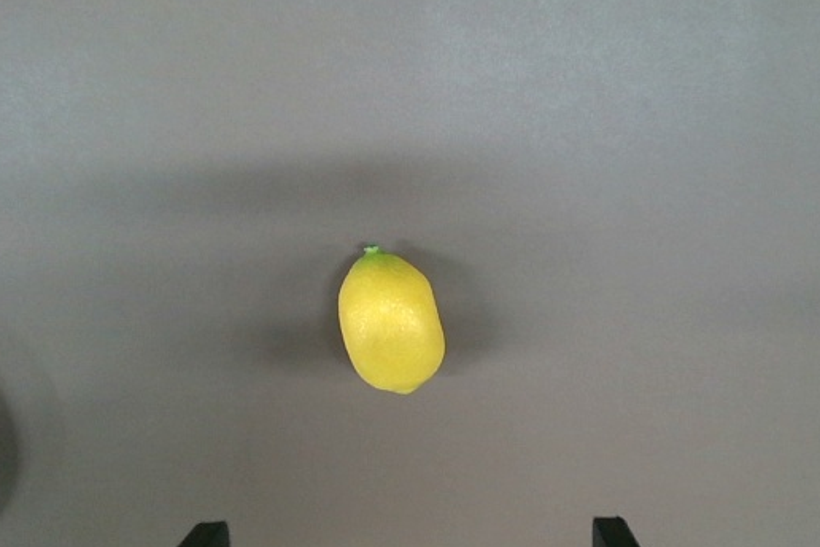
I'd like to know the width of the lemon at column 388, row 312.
5.7 cm.
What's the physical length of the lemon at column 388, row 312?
9.4 cm.
